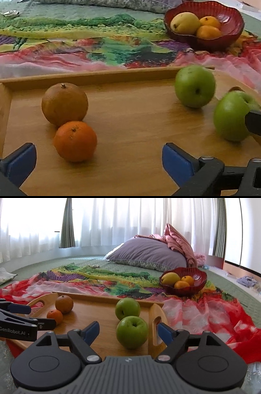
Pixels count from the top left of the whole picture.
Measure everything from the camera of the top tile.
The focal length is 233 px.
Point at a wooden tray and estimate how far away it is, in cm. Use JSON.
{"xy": [133, 133], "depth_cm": 25.4}
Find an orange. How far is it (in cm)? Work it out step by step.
Location: (75, 141)
Edges: (52, 142), (97, 142)
Apparent size = 97 - 52 = 45 px
Physical size ~ 4.1 cm
Distance = focal length * physical size / apparent size = 233 * 4.1 / 45 = 21.2 cm
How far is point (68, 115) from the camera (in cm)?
24.1
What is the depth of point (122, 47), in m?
0.46
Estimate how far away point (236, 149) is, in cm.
22.8
